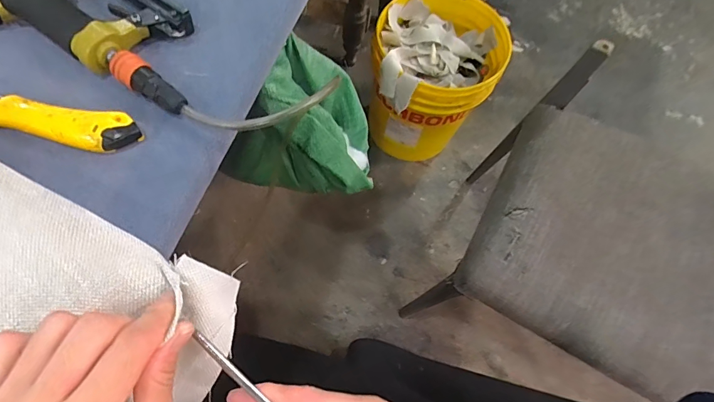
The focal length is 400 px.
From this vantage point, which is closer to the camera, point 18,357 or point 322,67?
point 18,357

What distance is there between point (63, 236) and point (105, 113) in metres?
0.13

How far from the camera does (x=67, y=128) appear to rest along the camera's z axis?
1.049 feet

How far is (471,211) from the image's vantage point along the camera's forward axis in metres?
1.22

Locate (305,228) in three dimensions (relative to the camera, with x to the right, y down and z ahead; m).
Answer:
(-0.152, 0.081, 1.145)

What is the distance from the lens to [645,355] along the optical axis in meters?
0.61

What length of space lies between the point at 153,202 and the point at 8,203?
0.10 m

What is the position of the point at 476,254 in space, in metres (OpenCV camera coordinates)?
(0.197, 0.091, 0.682)

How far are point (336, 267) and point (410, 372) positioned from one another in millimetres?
560

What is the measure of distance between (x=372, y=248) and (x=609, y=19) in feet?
4.60

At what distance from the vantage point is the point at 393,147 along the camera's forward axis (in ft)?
4.09

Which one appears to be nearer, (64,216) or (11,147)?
(64,216)

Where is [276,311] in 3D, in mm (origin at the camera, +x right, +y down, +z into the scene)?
(-215, 294, 1040)

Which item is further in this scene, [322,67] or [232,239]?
[232,239]

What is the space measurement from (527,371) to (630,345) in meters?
0.47

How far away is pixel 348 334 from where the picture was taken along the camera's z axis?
1016 millimetres

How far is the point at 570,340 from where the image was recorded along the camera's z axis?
65.0 cm

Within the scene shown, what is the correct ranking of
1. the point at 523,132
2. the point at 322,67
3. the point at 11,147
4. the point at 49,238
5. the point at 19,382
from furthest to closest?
1. the point at 523,132
2. the point at 322,67
3. the point at 11,147
4. the point at 49,238
5. the point at 19,382

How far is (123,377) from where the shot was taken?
0.19m

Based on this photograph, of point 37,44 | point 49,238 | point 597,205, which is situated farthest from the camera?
point 597,205

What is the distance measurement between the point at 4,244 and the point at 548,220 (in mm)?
707

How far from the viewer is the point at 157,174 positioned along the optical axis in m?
0.33

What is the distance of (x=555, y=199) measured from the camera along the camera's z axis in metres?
0.71
